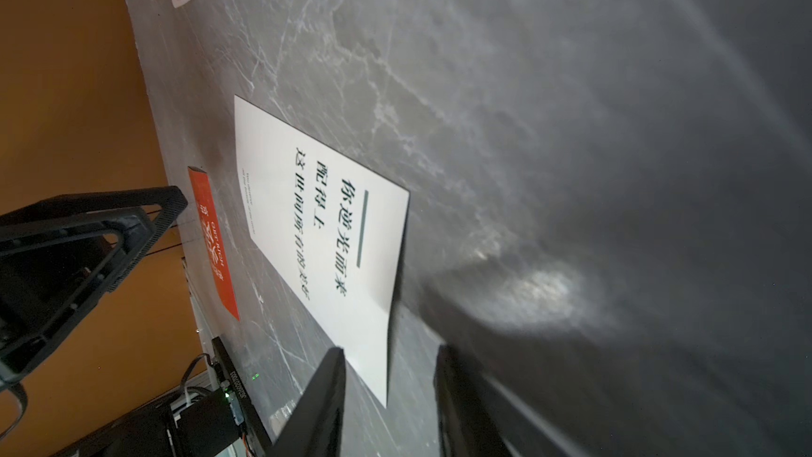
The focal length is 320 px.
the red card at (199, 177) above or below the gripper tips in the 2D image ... Above
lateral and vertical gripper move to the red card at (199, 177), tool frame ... Left: 186 millimeters / down: 44 millimeters
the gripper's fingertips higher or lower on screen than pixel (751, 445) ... Higher
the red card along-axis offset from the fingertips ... 213 millimeters
